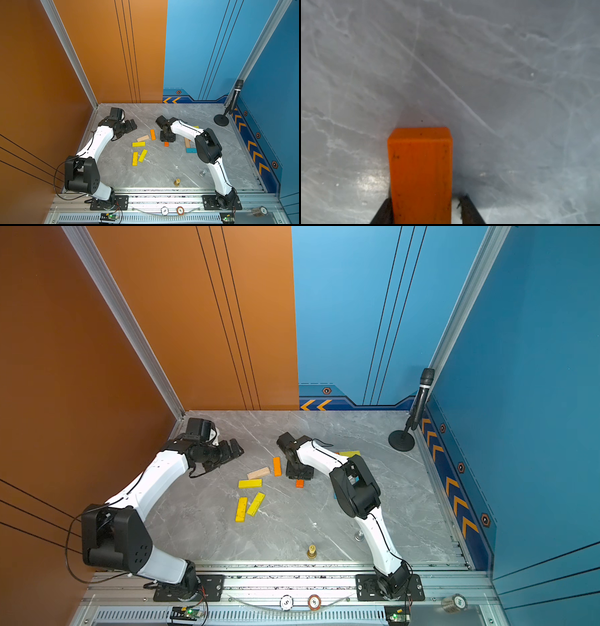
<question>What side-to-side motion aligns the claw with the small orange block @ 420,163? Measure in mm.</question>
<answer>Estimate: 4 mm to the left.</answer>
<question>Please tell me the depth of the small orange block @ 420,163 as seen from the camera. Measure in mm.</question>
<answer>Its depth is about 76 mm.</answer>
